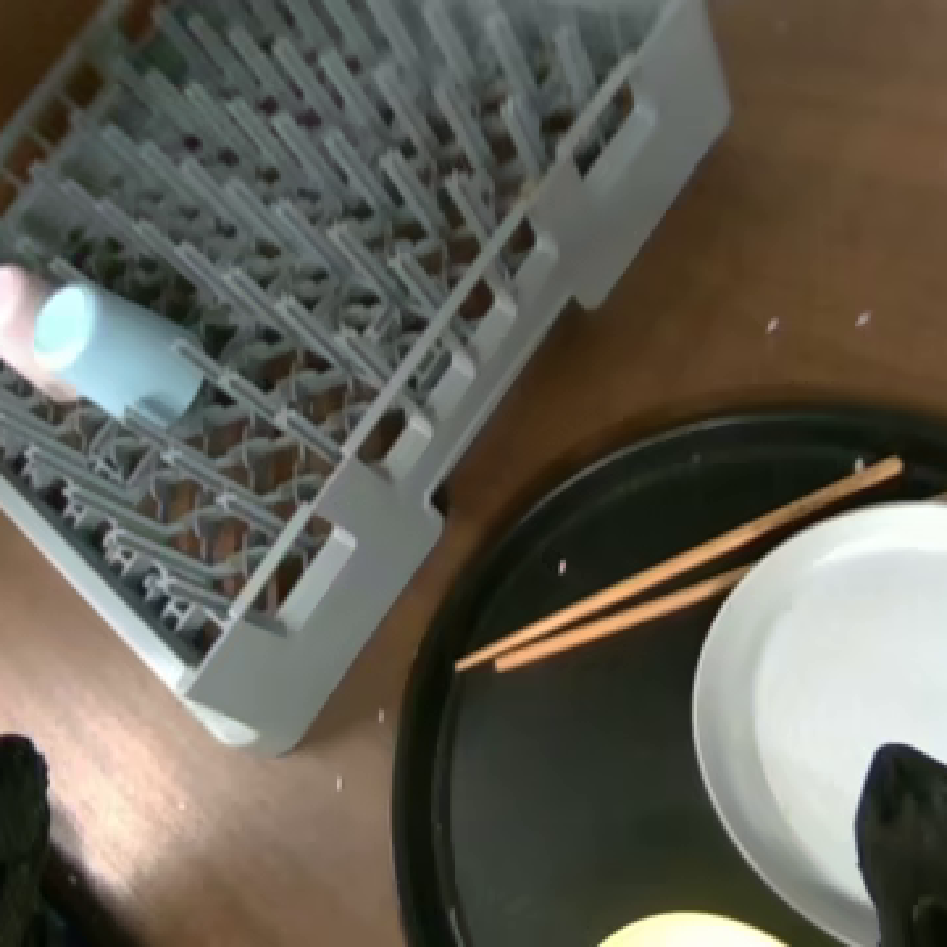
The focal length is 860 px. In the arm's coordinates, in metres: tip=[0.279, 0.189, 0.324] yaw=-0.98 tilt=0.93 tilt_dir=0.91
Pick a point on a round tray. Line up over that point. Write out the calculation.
Round tray: pixel (556, 832)
Spot straight below the gripper: (742, 848)
Offset right in the image ≈ -0.087 m
Offset up in the image ≈ 0.008 m
Image right, in the arm's axes = (cos(yaw), sin(yaw)) = (cos(-0.98), sin(-0.98)) = (0.557, -0.830)
Image up, in the arm's axes = (-sin(yaw), cos(yaw)) = (0.830, 0.557)
Move = offset right × image right + offset up × image up = -0.087 × (0.557, -0.830) + 0.008 × (0.830, 0.557) = (-0.042, 0.077) m
Goal = tip + move = (0.279, 0.189) + (-0.042, 0.077) = (0.237, 0.266) m
Distance to move = √((-0.042)² + 0.077²) = 0.088 m
Already lined up (within 0.02 m)? 0.088 ≥ 0.02, so no
